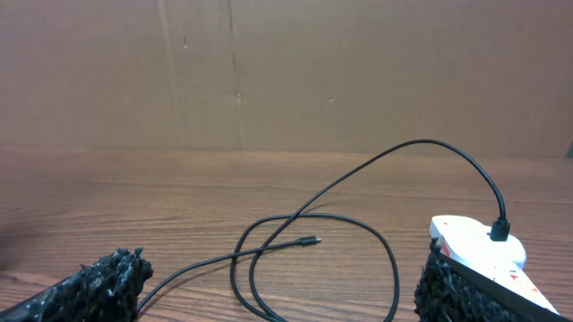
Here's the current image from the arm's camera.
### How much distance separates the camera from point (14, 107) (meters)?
0.687 meters

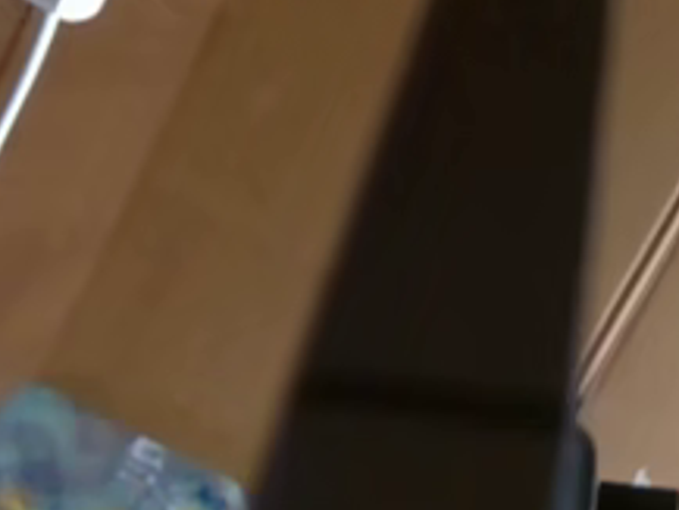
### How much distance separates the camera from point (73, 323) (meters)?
0.936 meters

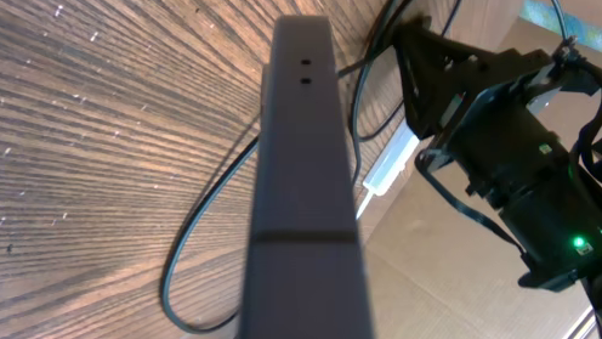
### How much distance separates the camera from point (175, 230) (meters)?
0.219 meters

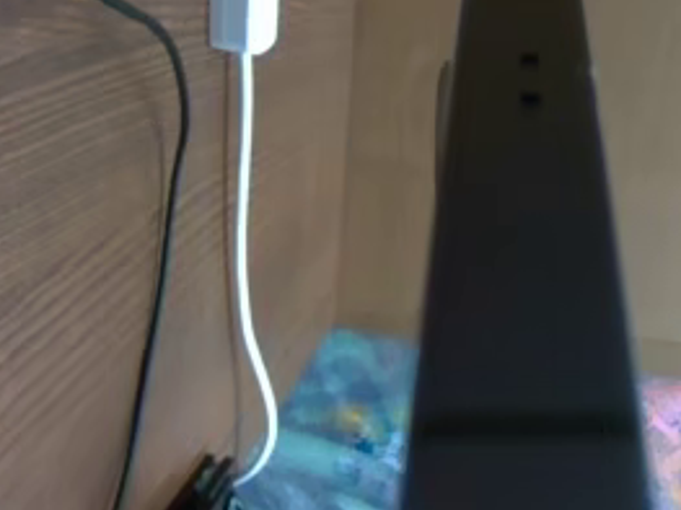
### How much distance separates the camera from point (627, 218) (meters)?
0.889 meters

